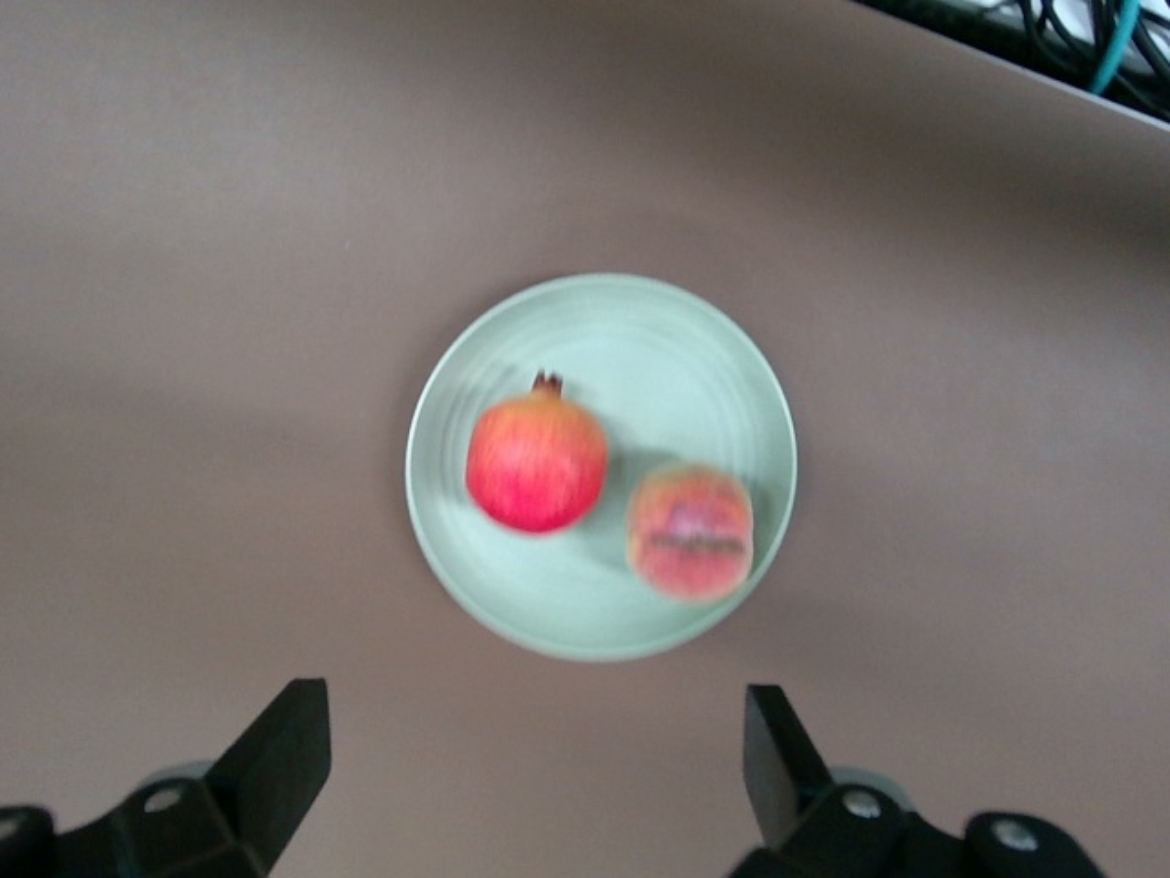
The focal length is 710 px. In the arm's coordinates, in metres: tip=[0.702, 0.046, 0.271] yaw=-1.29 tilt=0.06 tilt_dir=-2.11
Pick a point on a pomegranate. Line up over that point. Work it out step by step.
Pomegranate: pixel (538, 452)
Spot straight below the gripper: (547, 494)
Gap right in the image: about -0.004 m
Gap up in the image: about 0.022 m
Image right, in the arm's axes = (cos(yaw), sin(yaw)) = (cos(-1.29), sin(-1.29)) = (0.277, -0.961)
Image up, in the arm's axes = (-sin(yaw), cos(yaw)) = (0.961, 0.277)
Move = gap right * image right + gap up * image up = -0.004 * (0.277, -0.961) + 0.022 * (0.961, 0.277) = (0.020, 0.010) m
New position = tip + move = (0.702, 0.046) + (0.020, 0.010) = (0.722, 0.056) m
Length of the move = sqrt(0.020^2 + 0.010^2) = 0.022 m
Lined up already (within 0.02 m)? 0.022 >= 0.02, so no
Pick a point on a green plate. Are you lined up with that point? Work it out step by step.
Green plate: pixel (680, 388)
Spot straight below the gripper: (547, 494)
Gap right in the image: about 0.080 m
Gap up in the image: about 0.048 m
Image right, in the arm's axes = (cos(yaw), sin(yaw)) = (cos(-1.29), sin(-1.29)) = (0.277, -0.961)
Image up, in the arm's axes = (-sin(yaw), cos(yaw)) = (0.961, 0.277)
Move = gap right * image right + gap up * image up = 0.080 * (0.277, -0.961) + 0.048 * (0.961, 0.277) = (0.068, -0.064) m
New position = tip + move = (0.702, 0.046) + (0.068, -0.064) = (0.770, -0.018) m
Length of the move = sqrt(0.068^2 + (-0.064)^2) = 0.093 m
Lined up (within 0.02 m)? 0.093 >= 0.02, so no
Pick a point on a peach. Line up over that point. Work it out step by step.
Peach: pixel (688, 516)
Spot straight below the gripper: (547, 494)
Gap right in the image: about 0.074 m
Gap up in the image: about -0.014 m
Image right, in the arm's axes = (cos(yaw), sin(yaw)) = (cos(-1.29), sin(-1.29)) = (0.277, -0.961)
Image up, in the arm's axes = (-sin(yaw), cos(yaw)) = (0.961, 0.277)
Move = gap right * image right + gap up * image up = 0.074 * (0.277, -0.961) + (-0.014) * (0.961, 0.277) = (0.007, -0.075) m
New position = tip + move = (0.702, 0.046) + (0.007, -0.075) = (0.709, -0.029) m
Length of the move = sqrt(0.007^2 + (-0.075)^2) = 0.075 m
Lined up already (within 0.02 m)? 0.075 >= 0.02, so no
